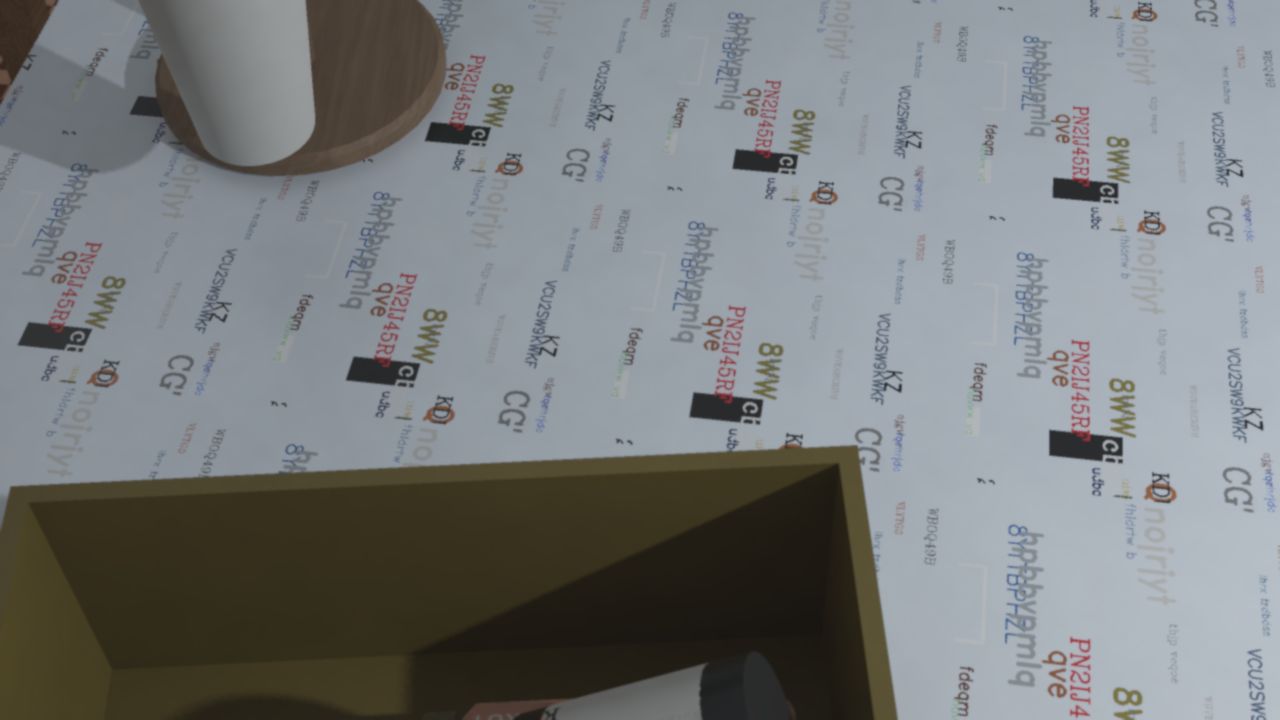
The z-distance from the camera to pixel (x=844, y=697) is 0.65 m.
From the lens, pixel (x=1269, y=204) is about 0.87 m away.
A string stretched from pixel (x=363, y=69) to pixel (x=47, y=545) would measure 0.36 m.
Pixel (x=363, y=69) has a depth from the camera of 0.93 m.
Pixel (x=271, y=10) lies at a distance from pixel (x=844, y=697) of about 0.37 m.
In this photo, of pixel (x=1154, y=79) and pixel (x=789, y=442), the more distant one is pixel (x=1154, y=79).
The estimated depth of pixel (x=47, y=545) from the camera is 0.65 m.
The image puts pixel (x=271, y=10) at a depth of 0.76 m.
